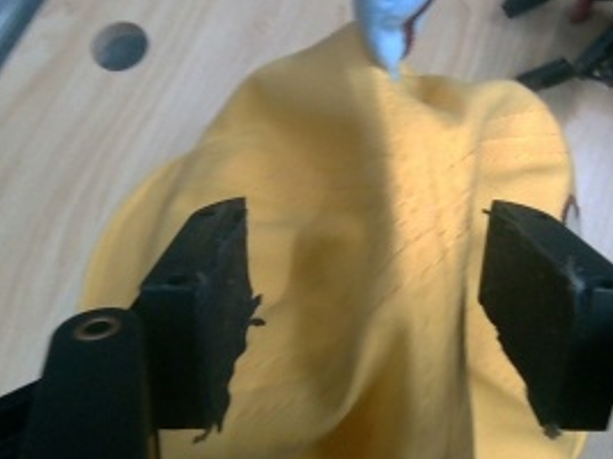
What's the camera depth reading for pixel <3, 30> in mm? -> Roughly 1175 millimeters.
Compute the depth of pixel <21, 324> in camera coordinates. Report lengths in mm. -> Roughly 377 millimeters.
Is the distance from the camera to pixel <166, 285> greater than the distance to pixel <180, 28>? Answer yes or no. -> No.
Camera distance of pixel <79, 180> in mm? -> Roughly 406 millimeters.
